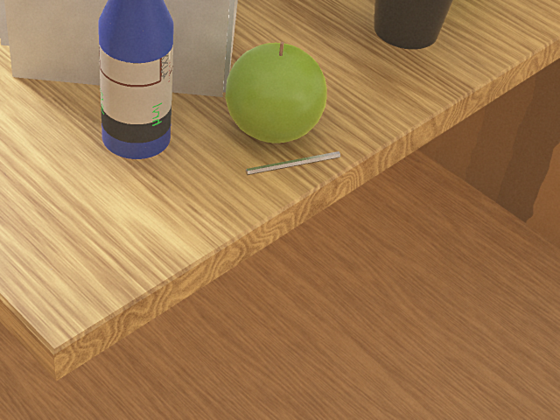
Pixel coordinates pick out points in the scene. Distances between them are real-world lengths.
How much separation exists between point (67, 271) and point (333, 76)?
0.283 m

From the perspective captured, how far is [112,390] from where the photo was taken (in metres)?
1.573

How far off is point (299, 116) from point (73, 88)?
0.592 ft

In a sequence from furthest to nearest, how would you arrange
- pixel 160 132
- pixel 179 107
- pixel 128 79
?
pixel 179 107 → pixel 160 132 → pixel 128 79

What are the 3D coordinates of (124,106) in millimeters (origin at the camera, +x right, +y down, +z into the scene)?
(-104, -69, 685)

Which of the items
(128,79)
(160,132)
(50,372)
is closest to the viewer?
(50,372)

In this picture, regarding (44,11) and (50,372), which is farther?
(44,11)

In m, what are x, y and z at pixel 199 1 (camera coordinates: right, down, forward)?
(-0.056, -0.146, 0.717)

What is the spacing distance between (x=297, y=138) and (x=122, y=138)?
0.403 ft

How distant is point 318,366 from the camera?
1.645 metres

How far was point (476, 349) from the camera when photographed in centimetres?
170.1

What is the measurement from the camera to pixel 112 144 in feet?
2.345

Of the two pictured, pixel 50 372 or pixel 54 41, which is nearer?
pixel 50 372

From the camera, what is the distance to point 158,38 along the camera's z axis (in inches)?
25.76

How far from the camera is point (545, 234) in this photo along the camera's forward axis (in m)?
1.905

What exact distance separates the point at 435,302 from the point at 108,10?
1.213 metres

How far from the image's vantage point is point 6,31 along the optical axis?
0.763 meters

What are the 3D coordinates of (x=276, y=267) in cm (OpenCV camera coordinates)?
(-0.7, 10.0, 178.8)

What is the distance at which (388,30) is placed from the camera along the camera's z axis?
2.748ft

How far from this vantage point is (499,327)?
173.9 cm

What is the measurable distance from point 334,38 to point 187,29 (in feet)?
0.518

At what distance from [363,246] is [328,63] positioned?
1.047 meters

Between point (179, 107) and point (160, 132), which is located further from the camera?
point (179, 107)
